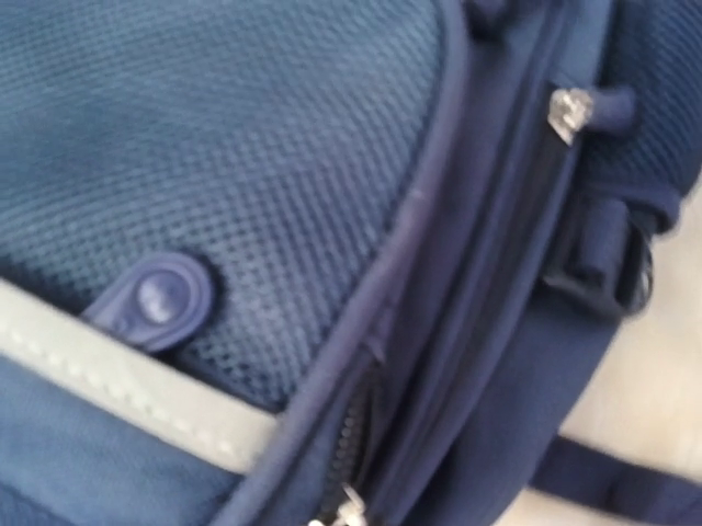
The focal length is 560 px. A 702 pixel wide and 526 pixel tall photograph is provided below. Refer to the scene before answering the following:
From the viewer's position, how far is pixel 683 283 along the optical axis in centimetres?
21.1

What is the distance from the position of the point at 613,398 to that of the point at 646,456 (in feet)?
0.089

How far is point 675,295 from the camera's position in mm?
210

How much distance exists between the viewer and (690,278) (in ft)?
0.693

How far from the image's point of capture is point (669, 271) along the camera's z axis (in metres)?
0.212

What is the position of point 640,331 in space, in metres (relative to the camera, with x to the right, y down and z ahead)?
(0.117, 0.027, 0.206)

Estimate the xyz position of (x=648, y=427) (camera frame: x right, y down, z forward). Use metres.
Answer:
(0.119, 0.064, 0.198)

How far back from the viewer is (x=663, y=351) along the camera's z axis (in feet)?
0.672

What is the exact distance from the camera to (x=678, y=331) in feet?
0.678

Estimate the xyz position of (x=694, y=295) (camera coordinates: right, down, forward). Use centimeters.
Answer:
(14.5, 1.3, 21.0)

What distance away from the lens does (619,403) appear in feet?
0.656

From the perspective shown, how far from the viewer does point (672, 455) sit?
0.641ft

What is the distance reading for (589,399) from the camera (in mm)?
200
